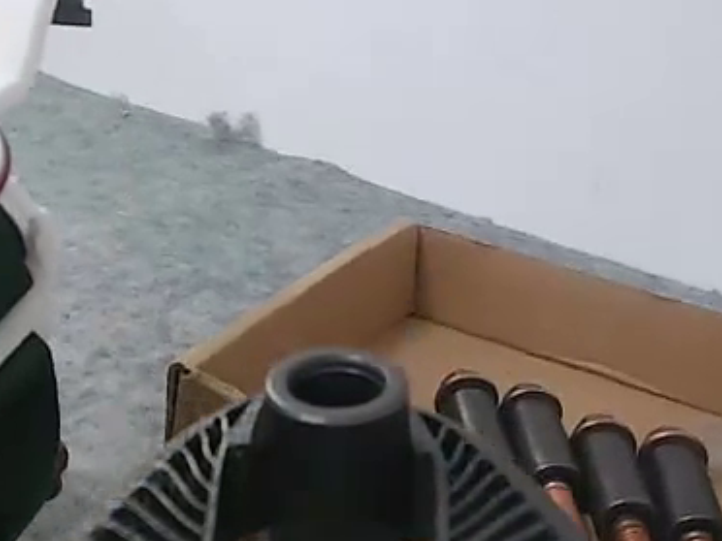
Depth-wise, of the black sleeve at (x=334, y=522) and the point at (x=534, y=167), the nearer is the black sleeve at (x=334, y=522).
Depth-wise, of the point at (x=249, y=439) and the point at (x=57, y=154), the nearer is the point at (x=249, y=439).
Depth-wise, of the point at (x=105, y=55) and the point at (x=688, y=222), the nearer is the point at (x=688, y=222).
The depth of the point at (x=559, y=63) is 45 cm.
The point at (x=406, y=31) is at a depth of 49 cm.
